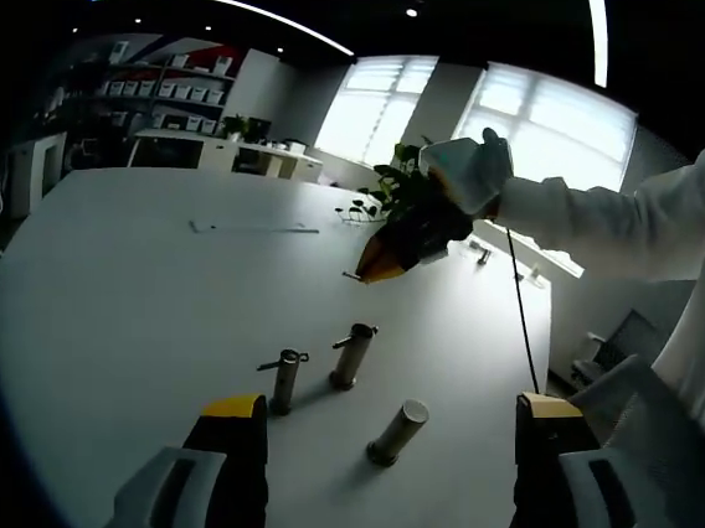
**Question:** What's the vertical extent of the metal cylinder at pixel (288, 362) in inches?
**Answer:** Approximately 2.5 in.

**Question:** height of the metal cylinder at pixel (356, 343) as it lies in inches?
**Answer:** Approximately 2.5 in.

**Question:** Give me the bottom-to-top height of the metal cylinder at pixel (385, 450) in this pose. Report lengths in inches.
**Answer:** Approximately 2.5 in.

